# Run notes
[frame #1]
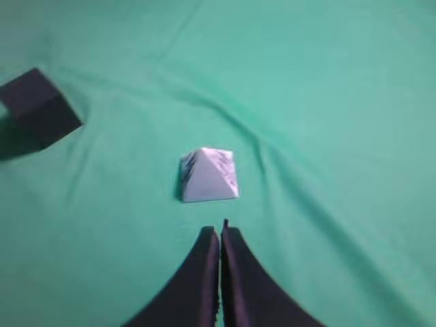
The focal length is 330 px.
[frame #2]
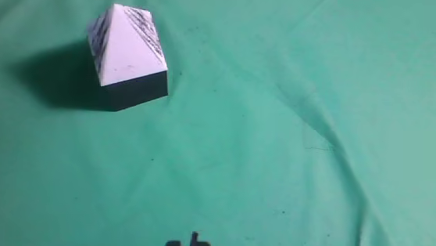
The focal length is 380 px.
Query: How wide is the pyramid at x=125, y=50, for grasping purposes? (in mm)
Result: 59 millimeters.
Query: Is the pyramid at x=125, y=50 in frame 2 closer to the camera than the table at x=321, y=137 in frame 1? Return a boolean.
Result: True
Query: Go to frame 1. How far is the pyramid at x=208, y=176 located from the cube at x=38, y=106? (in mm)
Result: 197 millimeters.
